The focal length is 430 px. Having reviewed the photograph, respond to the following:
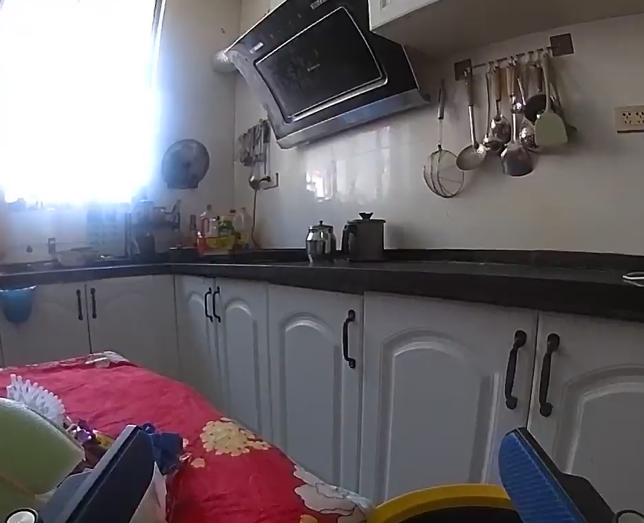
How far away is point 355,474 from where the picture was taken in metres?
0.919

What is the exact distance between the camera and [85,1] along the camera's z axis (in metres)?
2.070

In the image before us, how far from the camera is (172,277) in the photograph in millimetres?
1854

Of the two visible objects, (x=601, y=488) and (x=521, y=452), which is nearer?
(x=521, y=452)

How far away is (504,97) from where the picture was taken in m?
1.167

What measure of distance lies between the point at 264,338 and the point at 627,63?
1337mm

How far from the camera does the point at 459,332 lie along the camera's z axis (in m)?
0.696

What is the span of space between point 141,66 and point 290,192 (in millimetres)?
1314

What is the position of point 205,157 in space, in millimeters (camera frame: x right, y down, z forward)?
(-701, -644, 2468)

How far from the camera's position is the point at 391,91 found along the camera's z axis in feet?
4.698

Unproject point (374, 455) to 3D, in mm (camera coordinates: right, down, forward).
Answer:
(117, 427, 865)

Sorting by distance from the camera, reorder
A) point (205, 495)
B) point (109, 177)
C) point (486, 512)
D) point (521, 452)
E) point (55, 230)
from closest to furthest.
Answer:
point (521, 452) < point (205, 495) < point (486, 512) < point (55, 230) < point (109, 177)

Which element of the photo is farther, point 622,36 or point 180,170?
point 180,170

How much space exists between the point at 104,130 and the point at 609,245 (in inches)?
96.40

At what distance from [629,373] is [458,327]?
30.9 centimetres

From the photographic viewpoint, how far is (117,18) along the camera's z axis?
2.191 metres

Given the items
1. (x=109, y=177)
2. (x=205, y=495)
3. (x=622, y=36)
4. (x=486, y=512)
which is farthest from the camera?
(x=109, y=177)

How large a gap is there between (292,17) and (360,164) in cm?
67.4

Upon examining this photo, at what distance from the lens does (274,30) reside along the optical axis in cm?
159.0

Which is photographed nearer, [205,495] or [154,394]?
[205,495]

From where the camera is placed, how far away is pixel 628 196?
0.887m

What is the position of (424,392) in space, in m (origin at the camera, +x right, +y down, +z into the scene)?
(0.194, 0.245, 0.758)

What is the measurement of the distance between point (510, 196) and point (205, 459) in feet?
3.700
